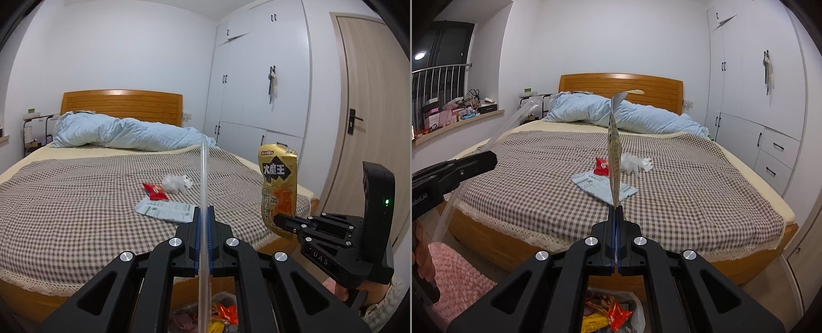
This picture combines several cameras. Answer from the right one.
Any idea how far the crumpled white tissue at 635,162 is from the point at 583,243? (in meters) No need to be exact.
0.48m
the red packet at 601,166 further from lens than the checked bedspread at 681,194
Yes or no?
yes
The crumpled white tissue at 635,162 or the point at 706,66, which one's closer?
the crumpled white tissue at 635,162
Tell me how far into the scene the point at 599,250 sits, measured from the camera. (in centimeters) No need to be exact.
8cm
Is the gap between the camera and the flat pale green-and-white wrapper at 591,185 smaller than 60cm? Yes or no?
yes
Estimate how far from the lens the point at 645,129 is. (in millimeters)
1070mm
